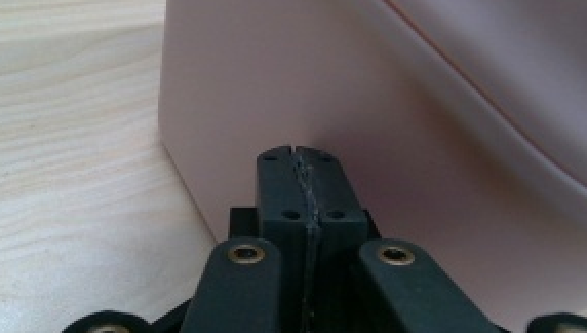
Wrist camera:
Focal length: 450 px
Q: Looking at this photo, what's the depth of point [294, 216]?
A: 8.4 cm
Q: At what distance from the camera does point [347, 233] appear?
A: 8.1 cm
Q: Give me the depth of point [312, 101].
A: 9.8 cm
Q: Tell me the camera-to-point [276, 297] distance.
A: 6.5 cm
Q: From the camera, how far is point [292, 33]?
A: 9.5 cm
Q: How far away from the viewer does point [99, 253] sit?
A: 16.4 cm
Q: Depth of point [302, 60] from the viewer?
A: 9.6 cm
